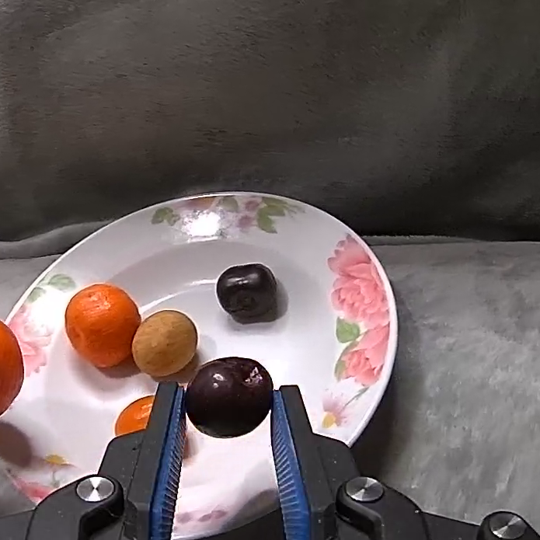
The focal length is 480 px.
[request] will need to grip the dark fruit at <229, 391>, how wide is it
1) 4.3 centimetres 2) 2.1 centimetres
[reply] 2) 2.1 centimetres
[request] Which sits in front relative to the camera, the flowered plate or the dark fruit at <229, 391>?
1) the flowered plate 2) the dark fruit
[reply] 2) the dark fruit
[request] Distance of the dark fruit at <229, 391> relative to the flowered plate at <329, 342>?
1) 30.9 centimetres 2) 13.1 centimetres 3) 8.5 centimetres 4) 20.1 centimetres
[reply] 3) 8.5 centimetres
